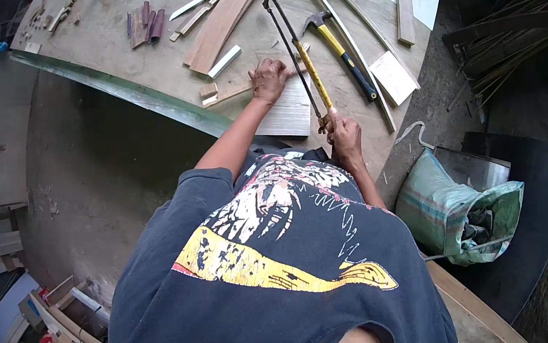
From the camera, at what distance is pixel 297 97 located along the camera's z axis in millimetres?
497

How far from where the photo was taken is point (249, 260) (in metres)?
0.154

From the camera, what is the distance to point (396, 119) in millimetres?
514

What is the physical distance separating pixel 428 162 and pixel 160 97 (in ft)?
4.872

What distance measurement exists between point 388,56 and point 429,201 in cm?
84.1

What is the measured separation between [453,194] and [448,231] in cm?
23.5

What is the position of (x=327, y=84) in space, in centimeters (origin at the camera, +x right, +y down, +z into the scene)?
(13.3, -21.9, 50.6)

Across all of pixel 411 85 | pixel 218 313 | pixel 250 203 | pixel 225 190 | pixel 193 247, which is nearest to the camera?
pixel 218 313

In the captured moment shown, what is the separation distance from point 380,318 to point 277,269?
3.89 inches

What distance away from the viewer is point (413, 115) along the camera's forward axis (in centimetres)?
125.6

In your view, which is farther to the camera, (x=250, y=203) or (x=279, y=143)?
(x=279, y=143)

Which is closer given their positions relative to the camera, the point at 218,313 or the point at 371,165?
the point at 218,313

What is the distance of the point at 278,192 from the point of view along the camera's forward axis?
201mm

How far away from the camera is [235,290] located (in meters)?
0.139

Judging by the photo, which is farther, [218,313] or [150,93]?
[150,93]

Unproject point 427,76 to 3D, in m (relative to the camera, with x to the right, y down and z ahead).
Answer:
(1.159, -0.737, 1.236)

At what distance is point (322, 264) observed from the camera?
0.169m

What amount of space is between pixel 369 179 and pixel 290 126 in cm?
22.7

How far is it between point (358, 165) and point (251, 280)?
0.940 ft

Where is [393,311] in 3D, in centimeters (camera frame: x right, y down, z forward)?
(10.3, 12.0, 13.8)

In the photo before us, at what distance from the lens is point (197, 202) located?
232 mm

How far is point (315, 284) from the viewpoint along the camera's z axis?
15.7cm

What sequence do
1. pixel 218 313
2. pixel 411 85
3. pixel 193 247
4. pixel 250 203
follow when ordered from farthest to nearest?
pixel 411 85
pixel 250 203
pixel 193 247
pixel 218 313
